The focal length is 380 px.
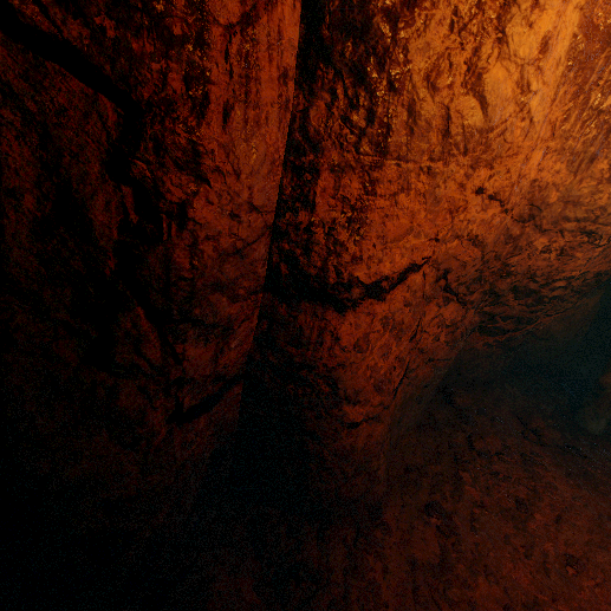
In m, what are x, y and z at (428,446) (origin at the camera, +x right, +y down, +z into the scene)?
(1.27, 1.44, 3.98)

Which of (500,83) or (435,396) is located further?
(435,396)

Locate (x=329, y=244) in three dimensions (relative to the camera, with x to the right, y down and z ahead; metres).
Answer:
(0.15, -0.39, 2.31)

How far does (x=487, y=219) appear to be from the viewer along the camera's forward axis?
309 cm

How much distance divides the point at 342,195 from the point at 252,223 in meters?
0.57

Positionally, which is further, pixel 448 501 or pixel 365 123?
pixel 448 501

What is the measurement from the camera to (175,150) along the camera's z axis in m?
1.63

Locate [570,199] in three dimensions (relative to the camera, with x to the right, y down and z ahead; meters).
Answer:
(2.54, -1.03, 3.51)

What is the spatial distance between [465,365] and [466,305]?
4.33ft

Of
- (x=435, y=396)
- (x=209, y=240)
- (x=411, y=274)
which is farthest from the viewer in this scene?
(x=435, y=396)

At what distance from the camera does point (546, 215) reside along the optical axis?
11.7 ft

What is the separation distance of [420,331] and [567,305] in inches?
97.4

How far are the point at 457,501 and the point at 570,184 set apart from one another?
306 cm

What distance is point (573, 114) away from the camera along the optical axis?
9.73 feet

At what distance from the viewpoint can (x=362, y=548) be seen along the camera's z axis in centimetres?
286

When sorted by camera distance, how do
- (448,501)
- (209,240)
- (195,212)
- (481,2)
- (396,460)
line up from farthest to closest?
(396,460)
(448,501)
(481,2)
(209,240)
(195,212)

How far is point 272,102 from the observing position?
6.08 ft

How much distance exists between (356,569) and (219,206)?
2.57 metres

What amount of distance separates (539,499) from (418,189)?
312 cm

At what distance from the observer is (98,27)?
4.39 ft

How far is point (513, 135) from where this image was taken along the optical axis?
2.68 meters

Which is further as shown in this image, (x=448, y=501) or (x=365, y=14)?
(x=448, y=501)

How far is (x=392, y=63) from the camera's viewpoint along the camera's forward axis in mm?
2032
